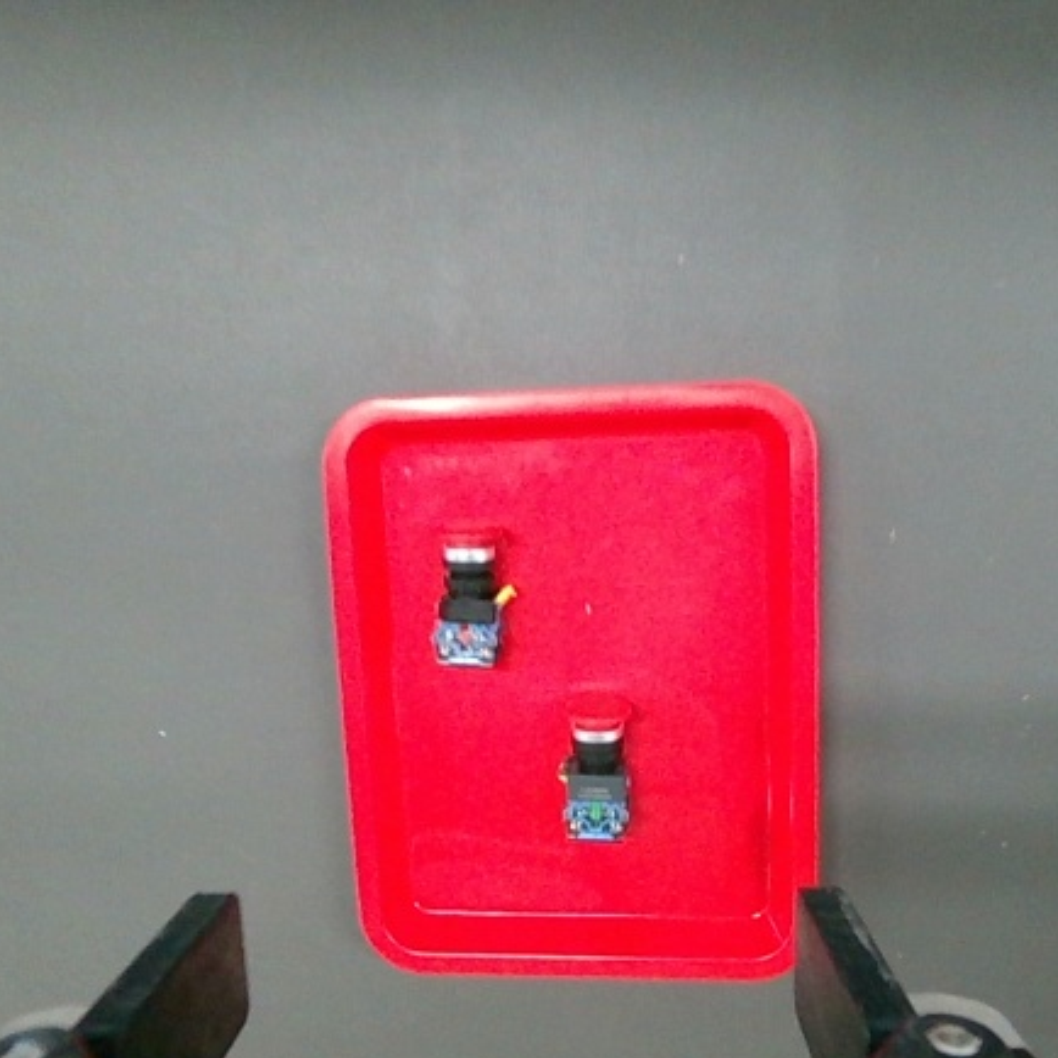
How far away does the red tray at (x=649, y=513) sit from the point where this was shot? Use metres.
0.526 m
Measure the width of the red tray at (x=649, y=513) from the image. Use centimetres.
26.6 cm
